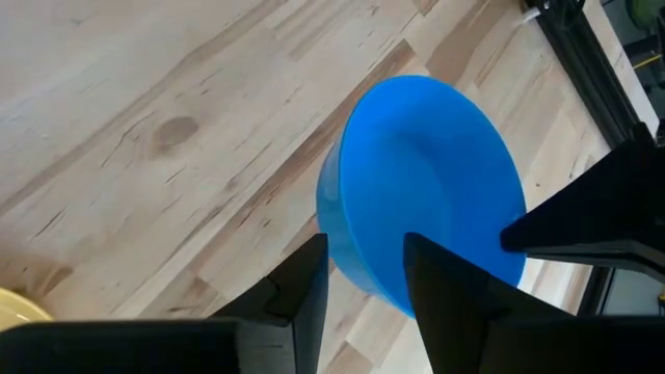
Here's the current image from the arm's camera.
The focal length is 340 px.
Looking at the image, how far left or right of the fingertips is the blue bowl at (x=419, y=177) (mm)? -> 38mm right.
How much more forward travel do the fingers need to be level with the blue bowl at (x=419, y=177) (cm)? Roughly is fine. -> 10cm.
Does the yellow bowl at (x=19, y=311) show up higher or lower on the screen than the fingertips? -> Lower.
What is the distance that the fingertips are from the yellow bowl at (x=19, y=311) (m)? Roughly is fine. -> 0.19m.
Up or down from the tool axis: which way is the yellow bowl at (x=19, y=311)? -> Down.
